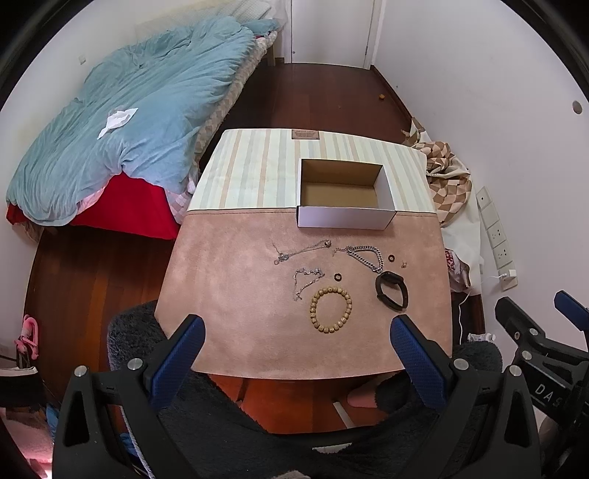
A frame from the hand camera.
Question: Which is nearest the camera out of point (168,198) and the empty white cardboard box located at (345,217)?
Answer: the empty white cardboard box located at (345,217)

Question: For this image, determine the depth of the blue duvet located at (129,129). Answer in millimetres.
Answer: 379 millimetres

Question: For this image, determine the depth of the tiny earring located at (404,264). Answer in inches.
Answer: 15.9 inches

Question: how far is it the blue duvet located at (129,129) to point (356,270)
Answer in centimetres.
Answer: 61.6 centimetres

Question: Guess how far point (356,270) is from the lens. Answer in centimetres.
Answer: 40.4 centimetres

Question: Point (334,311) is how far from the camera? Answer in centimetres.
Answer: 37.2 centimetres

